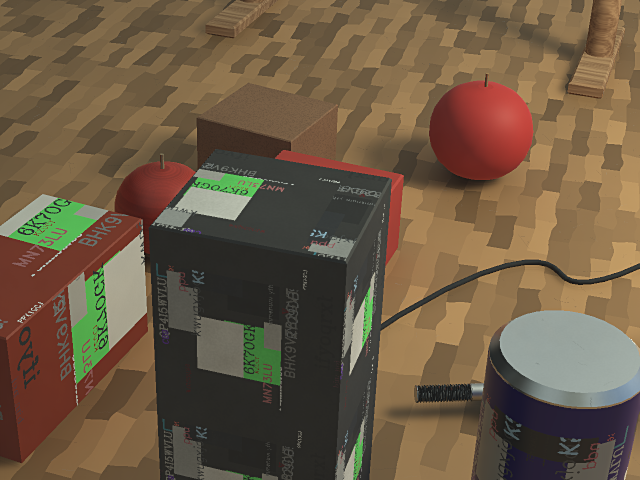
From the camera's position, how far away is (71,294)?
60.3cm

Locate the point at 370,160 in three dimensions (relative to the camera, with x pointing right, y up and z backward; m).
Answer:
(0.039, 0.061, -0.901)

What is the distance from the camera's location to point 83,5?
1172 millimetres

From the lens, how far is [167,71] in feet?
3.40

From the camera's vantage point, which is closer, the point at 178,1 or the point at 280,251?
the point at 280,251

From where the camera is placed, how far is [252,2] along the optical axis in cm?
115.9

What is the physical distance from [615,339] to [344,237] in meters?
0.16

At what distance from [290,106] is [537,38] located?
385mm

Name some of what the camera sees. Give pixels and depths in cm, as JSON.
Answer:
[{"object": "box", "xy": [63, 312], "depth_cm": 59.9}]

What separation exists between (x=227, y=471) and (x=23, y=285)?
7.78 inches

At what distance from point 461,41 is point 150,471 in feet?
2.14

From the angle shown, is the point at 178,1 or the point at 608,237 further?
the point at 178,1

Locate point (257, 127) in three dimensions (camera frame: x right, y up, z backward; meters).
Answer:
(-0.043, 0.078, -0.815)

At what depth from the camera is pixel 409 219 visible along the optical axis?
0.82 meters

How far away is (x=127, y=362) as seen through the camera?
671 millimetres

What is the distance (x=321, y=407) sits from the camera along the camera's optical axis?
1.375 feet

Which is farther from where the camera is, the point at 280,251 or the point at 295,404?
the point at 295,404

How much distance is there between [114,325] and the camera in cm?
65.5
